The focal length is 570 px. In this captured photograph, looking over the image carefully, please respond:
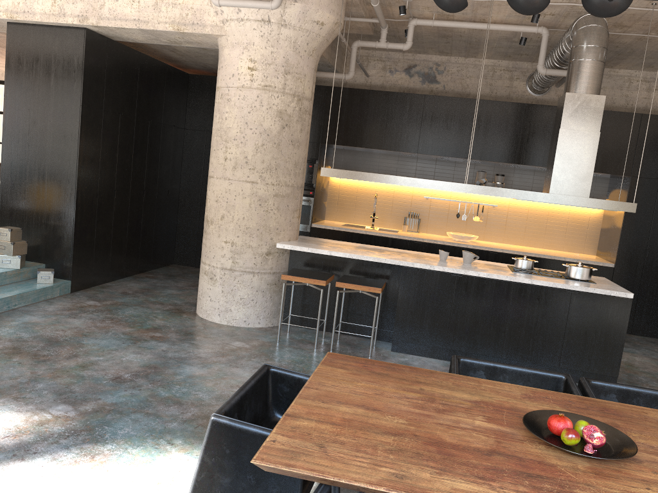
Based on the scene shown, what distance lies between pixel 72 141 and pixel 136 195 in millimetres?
1464

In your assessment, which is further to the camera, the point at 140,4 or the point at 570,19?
the point at 570,19

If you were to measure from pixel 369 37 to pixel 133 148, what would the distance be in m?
3.77

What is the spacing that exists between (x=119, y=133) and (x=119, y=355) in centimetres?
346

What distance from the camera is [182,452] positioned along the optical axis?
3.38m

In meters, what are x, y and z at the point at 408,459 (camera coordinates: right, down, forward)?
(0.28, 0.76, 2.03)

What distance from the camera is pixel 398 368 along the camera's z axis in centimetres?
302

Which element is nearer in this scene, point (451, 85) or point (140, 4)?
point (140, 4)

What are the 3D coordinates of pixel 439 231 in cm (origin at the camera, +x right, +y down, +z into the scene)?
(182, -25, 934)

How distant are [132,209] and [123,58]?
196 centimetres

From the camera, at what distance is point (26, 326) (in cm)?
532

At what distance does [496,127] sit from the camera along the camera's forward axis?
8048mm

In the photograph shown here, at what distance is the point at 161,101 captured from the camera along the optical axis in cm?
814

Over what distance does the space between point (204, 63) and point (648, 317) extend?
7362mm

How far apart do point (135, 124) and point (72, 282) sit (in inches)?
89.3

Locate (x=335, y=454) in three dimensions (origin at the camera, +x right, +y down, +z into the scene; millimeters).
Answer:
(22, 733, 2009)

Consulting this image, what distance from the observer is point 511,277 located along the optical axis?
5548mm

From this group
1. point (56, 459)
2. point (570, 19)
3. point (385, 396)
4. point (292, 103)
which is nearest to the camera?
point (385, 396)

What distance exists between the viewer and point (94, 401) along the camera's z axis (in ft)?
12.9

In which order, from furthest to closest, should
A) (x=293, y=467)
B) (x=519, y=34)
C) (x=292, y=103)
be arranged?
(x=519, y=34) → (x=292, y=103) → (x=293, y=467)

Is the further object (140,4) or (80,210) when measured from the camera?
(80,210)

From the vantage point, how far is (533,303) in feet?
18.2

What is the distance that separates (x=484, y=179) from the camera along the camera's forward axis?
349 inches
